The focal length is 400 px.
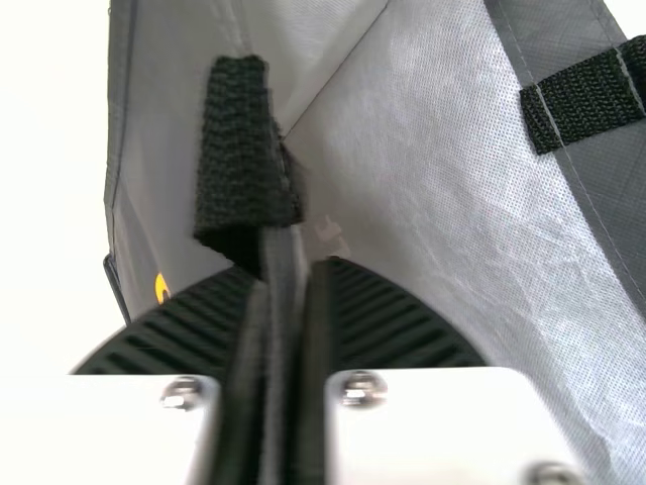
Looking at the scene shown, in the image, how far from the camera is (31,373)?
340 millimetres

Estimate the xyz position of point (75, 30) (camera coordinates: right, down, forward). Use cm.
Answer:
(-28.6, -24.3, 45.1)

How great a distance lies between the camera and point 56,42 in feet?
1.438

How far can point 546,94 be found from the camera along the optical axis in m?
0.165

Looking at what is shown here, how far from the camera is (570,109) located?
159 millimetres

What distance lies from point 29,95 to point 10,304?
21.9 cm

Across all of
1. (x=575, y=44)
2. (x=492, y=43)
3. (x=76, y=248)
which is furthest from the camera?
(x=76, y=248)

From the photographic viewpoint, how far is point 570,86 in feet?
0.515

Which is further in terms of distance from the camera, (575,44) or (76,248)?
(76,248)

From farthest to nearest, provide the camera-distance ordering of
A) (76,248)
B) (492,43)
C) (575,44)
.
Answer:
(76,248) > (492,43) > (575,44)

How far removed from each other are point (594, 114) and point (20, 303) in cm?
43.9

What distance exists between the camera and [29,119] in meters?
0.402

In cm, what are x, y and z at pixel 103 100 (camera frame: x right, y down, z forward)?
(-25.0, -16.1, 44.6)

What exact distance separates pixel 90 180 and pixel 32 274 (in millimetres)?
110

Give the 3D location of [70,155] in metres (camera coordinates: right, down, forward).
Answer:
(-0.265, -0.091, 0.411)

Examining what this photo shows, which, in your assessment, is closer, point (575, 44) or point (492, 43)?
point (575, 44)

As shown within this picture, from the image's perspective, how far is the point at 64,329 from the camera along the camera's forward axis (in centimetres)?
36.2

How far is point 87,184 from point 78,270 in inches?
3.63

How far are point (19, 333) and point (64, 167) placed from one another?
16.9 cm

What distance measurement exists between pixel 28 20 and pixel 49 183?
193 millimetres

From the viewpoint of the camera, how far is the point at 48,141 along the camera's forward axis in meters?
0.405

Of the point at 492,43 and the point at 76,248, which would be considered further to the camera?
the point at 76,248

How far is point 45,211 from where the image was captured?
0.384 meters
